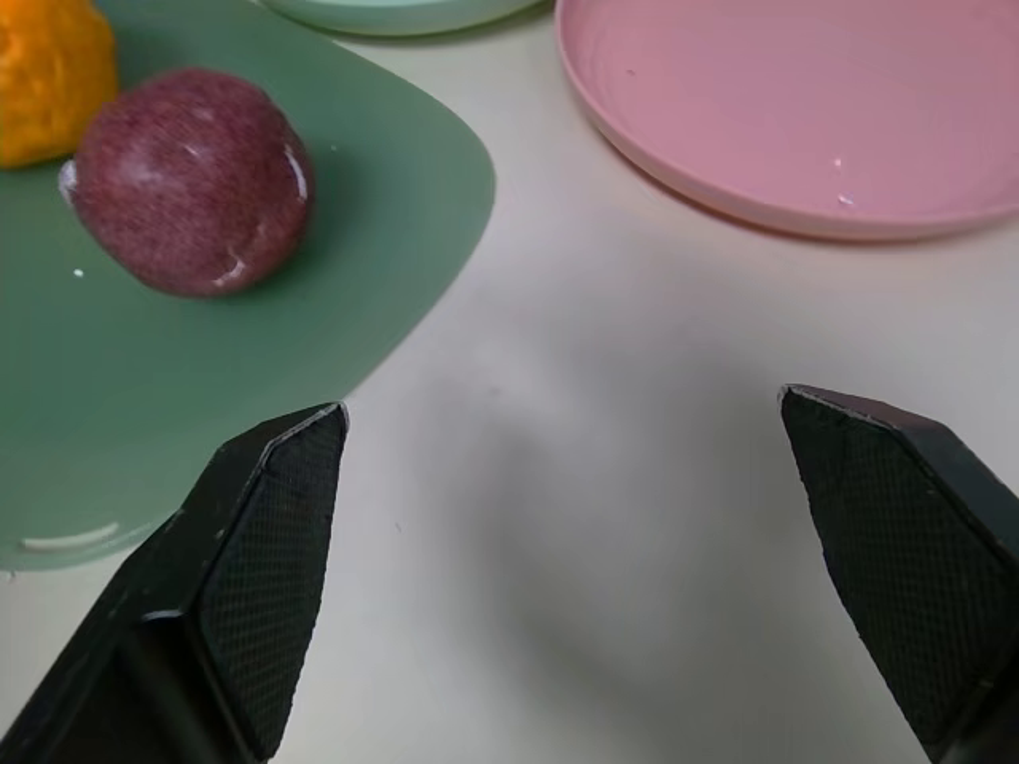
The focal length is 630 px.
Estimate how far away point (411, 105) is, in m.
0.242
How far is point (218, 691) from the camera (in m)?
0.059
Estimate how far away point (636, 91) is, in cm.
23.3
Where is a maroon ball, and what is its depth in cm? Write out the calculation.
Position in the image: (188, 179)
Endpoints: (121, 97), (271, 271)
Apparent size = sqrt((271 - 121)**2 + (271 - 97)**2) = 230 px
True size ~ 5.7 cm
Depth = focal length * true size / apparent size = 630 * 5.7 / 230 = 15.6 cm
